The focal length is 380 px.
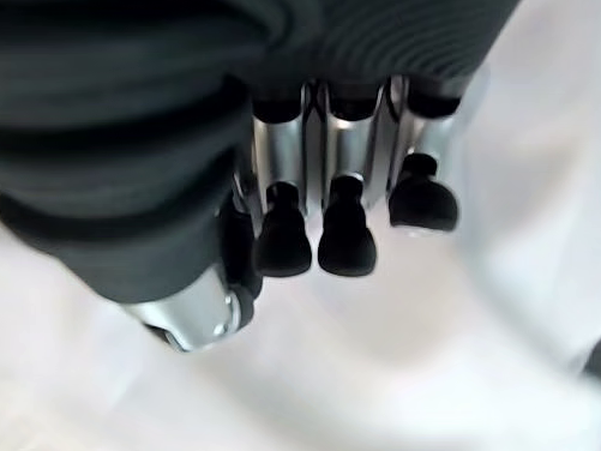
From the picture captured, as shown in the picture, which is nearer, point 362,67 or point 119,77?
point 119,77

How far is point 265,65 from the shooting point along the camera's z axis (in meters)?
0.084

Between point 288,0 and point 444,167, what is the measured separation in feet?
0.212

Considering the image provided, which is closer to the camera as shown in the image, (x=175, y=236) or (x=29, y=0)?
(x=29, y=0)

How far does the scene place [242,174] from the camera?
0.115m

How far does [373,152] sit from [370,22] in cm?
4.7

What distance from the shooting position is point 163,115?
5.8 centimetres

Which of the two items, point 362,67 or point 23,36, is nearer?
point 23,36

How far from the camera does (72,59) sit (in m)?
0.046

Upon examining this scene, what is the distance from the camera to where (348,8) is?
65 mm

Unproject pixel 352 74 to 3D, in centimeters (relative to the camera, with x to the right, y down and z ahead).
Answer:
(1.1, -3.3, 8.6)

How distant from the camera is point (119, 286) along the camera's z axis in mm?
77

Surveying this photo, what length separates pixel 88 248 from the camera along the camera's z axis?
0.220 ft

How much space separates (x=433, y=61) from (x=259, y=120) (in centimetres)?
4.4

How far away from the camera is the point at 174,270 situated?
0.257 ft

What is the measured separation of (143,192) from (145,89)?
16mm

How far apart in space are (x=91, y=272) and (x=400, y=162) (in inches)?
3.20

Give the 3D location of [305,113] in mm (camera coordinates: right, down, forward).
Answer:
(1, -31, 107)

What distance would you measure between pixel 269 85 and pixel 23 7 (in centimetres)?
5.8

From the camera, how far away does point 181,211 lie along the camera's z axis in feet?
0.225

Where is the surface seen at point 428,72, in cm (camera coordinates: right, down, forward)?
(2.8, -3.3, 8.5)
